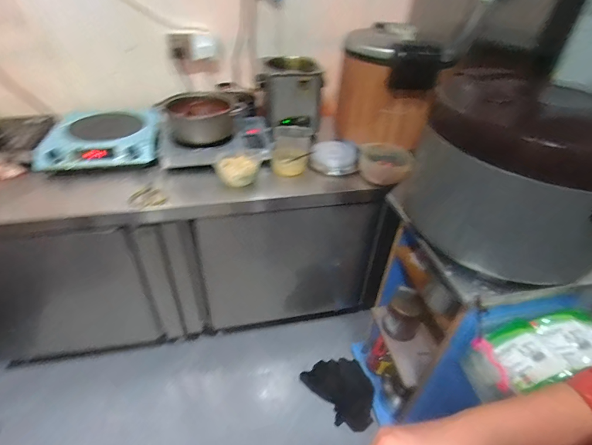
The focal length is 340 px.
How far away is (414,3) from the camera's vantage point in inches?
68.94

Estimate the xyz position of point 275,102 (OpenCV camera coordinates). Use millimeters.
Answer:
(-81, -465, 1305)

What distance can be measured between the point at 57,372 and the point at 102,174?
847 millimetres

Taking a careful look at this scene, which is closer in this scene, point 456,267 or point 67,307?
point 456,267

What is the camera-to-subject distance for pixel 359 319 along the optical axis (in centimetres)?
154.8

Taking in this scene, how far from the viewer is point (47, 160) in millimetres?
1075

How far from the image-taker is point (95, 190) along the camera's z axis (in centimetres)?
119.2

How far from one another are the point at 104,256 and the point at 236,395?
2.515ft

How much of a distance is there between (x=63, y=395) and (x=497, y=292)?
1.57 m

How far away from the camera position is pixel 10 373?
128.3cm

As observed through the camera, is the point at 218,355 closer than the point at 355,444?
No

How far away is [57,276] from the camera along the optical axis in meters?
1.34

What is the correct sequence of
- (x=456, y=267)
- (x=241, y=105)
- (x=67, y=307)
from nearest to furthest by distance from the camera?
(x=456, y=267) < (x=241, y=105) < (x=67, y=307)

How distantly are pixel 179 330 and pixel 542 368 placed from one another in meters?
1.21

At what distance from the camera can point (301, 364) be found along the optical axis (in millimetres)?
1458

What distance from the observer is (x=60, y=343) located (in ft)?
4.52

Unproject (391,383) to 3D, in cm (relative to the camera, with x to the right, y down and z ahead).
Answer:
(37.3, 62.8, 131.8)

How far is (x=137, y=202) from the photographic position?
3.264 ft

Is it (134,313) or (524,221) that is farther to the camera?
(134,313)

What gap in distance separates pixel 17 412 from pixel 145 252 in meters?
0.83

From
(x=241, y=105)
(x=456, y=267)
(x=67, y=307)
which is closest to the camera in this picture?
(x=456, y=267)

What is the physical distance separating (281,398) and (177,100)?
1.22 m

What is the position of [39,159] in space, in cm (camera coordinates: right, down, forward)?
(-81.5, -19.8, 107.0)
